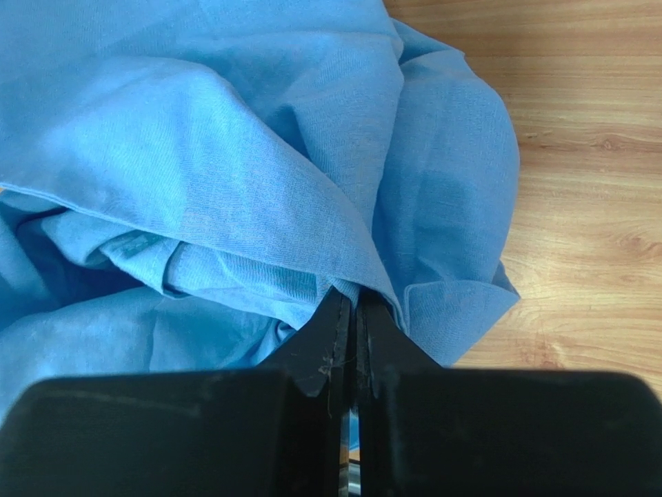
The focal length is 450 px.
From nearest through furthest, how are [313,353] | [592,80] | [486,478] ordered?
[486,478]
[313,353]
[592,80]

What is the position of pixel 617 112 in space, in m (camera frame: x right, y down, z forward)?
(0.150, -0.071, 0.222)

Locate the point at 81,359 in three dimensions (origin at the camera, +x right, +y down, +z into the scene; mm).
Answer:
(-98, 43, 179)

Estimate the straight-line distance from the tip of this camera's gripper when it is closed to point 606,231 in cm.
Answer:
17.6

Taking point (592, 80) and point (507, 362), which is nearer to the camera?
point (592, 80)

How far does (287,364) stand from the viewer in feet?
0.28

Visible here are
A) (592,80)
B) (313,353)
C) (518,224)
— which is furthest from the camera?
(518,224)

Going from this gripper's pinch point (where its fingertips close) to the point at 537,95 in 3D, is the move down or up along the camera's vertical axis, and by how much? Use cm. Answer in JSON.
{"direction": "up", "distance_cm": 9.9}

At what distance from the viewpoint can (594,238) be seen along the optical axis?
0.24 m

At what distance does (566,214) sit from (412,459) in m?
0.25

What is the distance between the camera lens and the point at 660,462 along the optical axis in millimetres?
29

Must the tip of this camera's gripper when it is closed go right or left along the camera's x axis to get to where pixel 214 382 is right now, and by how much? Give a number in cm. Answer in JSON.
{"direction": "left", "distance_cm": 1.8}

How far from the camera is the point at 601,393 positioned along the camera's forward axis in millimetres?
32

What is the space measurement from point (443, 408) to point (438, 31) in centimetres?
25.1

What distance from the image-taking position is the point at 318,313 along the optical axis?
11.6 cm

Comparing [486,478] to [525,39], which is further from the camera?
[525,39]

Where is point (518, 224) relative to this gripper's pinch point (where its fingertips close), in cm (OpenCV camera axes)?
(10.3, -3.1, 10.8)

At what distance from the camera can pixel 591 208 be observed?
0.789ft

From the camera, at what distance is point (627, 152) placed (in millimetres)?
226

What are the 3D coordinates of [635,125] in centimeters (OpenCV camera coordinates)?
(15.9, -6.4, 22.1)

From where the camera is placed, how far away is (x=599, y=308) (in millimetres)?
256

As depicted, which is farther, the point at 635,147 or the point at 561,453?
the point at 635,147

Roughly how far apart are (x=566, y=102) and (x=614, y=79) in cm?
2.4

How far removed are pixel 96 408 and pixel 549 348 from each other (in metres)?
0.29

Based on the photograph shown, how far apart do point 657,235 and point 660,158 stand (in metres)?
0.04

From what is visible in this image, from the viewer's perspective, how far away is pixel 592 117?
22.6 centimetres

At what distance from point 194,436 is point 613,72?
26.2cm
